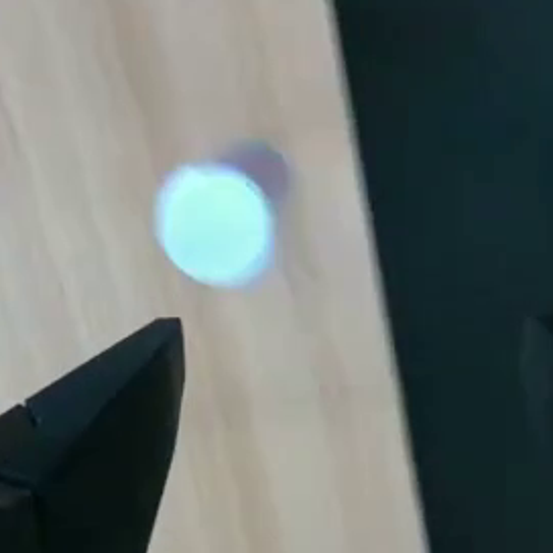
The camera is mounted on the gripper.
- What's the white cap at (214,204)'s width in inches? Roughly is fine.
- The white cap at (214,204): about 1 inch.
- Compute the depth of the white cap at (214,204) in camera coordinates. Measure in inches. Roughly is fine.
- I'd say 6 inches.
